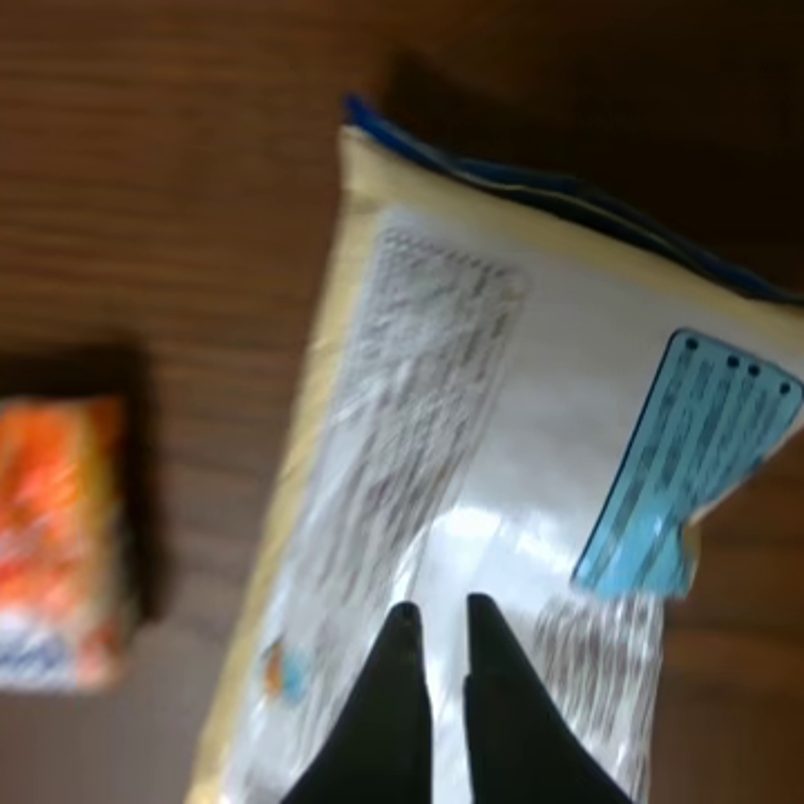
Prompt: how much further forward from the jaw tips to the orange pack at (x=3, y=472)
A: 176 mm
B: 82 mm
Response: B

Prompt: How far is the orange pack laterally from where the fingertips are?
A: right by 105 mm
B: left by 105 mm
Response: B

